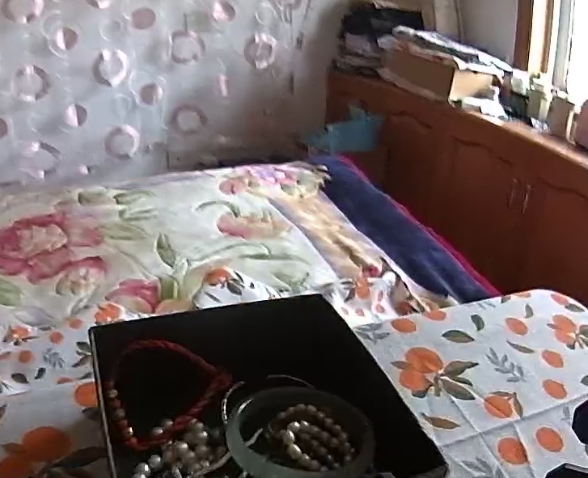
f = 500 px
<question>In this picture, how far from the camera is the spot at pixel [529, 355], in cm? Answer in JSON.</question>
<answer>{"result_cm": 34.1}</answer>
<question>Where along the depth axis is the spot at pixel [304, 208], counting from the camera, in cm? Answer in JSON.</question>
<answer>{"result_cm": 122.5}</answer>
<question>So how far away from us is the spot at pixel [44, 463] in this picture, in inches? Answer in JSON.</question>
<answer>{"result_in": 8.2}</answer>
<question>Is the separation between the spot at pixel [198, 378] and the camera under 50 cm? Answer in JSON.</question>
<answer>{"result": true}</answer>
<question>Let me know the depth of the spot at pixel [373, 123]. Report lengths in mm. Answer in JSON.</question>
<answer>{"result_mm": 1922}</answer>
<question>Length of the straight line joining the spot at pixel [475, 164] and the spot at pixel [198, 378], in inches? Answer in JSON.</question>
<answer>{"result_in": 59.9}</answer>
